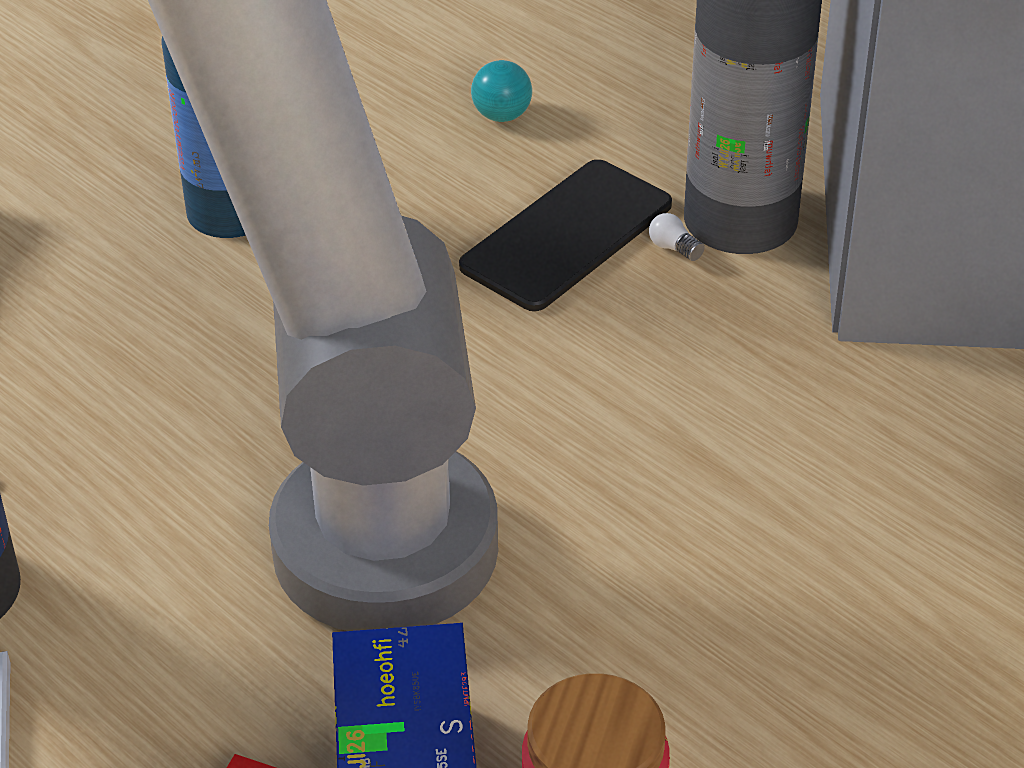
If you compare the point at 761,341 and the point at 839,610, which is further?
the point at 761,341

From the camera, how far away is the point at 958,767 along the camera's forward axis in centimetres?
110.9

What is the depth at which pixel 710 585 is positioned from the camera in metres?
1.20

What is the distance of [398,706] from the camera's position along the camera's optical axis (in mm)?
1053

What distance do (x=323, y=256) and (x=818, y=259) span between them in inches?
18.94

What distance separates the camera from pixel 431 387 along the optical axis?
3.483 ft

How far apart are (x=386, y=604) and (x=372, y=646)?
7.4cm

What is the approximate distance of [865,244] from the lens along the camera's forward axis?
128.8 centimetres

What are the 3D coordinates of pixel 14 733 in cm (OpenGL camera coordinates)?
(-26.1, -18.4, -112.9)

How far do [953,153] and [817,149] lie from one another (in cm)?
25.3

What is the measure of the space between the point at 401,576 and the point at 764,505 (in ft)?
0.74

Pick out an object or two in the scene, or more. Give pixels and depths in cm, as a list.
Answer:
- phone (564, 235): 140.7 cm

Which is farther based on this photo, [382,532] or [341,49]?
[382,532]

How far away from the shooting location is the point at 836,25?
1419 millimetres

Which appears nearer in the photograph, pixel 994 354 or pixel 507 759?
pixel 507 759

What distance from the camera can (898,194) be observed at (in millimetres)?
1260

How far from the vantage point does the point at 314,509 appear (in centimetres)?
119.6

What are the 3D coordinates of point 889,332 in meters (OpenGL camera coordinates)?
(0.234, 0.032, -1.335)
